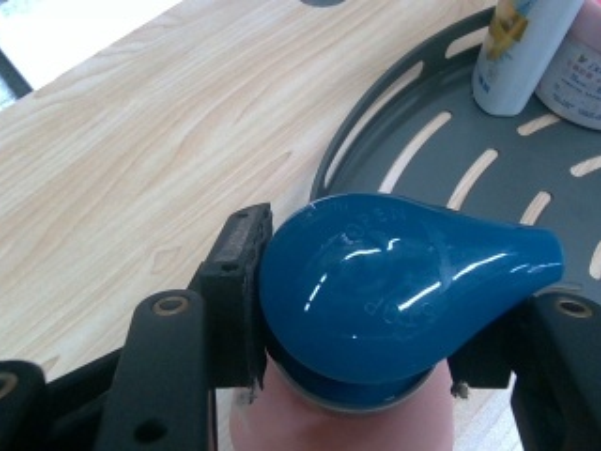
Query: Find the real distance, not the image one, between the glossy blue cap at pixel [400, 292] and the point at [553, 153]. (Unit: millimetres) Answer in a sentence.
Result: I'd say 229 millimetres.
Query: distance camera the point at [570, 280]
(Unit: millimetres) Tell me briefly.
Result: Close to 209 millimetres.
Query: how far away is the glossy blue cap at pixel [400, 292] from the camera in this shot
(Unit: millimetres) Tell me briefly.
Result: Looks like 73 millimetres.
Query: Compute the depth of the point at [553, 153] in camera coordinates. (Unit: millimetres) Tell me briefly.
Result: Roughly 247 millimetres from the viewpoint.
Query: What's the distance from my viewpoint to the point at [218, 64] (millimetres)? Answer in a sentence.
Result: It's 312 millimetres away.
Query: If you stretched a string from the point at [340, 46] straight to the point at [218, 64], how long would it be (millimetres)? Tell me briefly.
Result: ~94 millimetres
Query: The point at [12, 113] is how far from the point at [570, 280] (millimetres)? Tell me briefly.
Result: approx 385 millimetres
